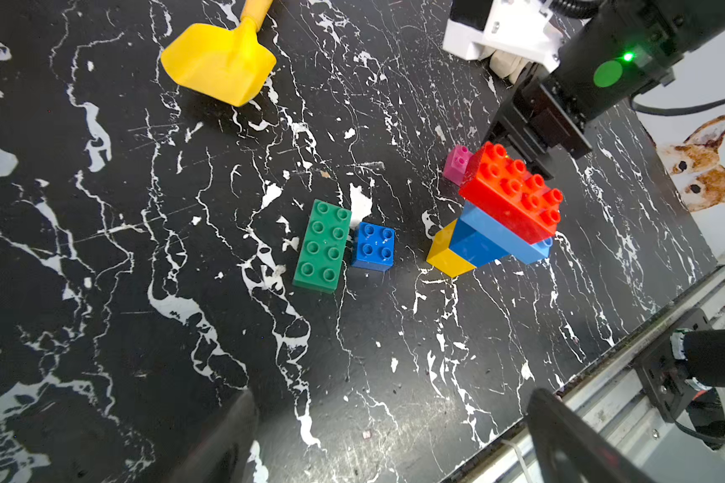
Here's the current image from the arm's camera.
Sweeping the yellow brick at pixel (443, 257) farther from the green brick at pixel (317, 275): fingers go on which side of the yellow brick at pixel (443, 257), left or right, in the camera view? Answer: Left.
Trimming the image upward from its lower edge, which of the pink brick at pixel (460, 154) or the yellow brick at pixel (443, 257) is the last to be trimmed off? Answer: The pink brick.
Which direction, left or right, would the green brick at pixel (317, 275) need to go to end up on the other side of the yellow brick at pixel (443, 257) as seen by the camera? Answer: Right.
